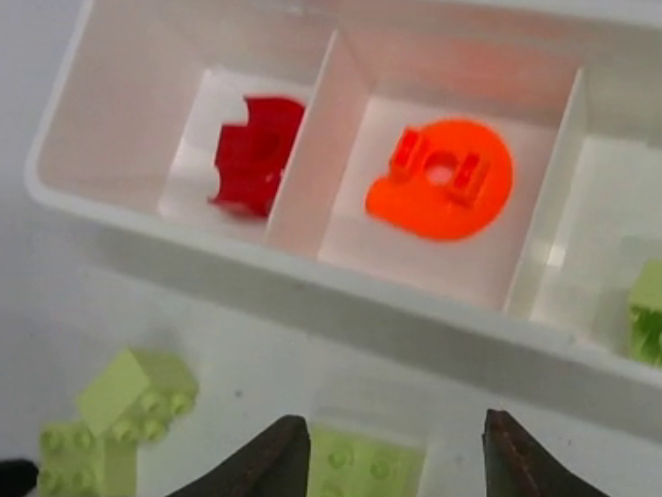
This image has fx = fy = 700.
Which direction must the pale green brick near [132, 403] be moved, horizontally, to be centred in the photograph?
right
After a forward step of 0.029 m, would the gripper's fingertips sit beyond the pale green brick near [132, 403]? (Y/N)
N
